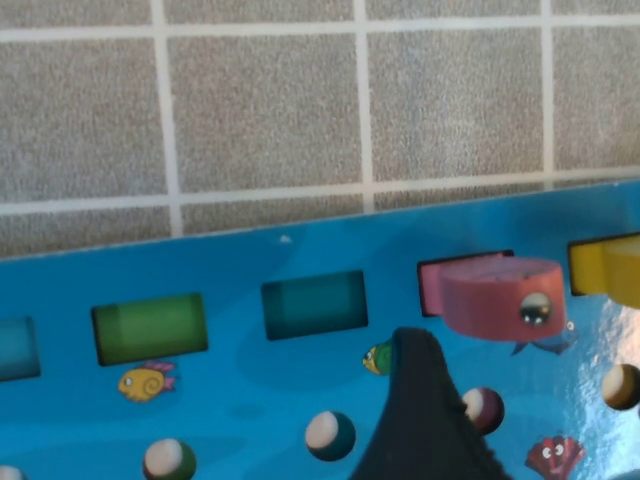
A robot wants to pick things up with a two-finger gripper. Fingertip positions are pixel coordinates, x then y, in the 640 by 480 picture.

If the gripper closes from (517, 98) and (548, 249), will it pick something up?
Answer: No

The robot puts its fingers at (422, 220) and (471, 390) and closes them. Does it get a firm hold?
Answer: Yes

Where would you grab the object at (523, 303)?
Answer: [[459, 224], [483, 373]]

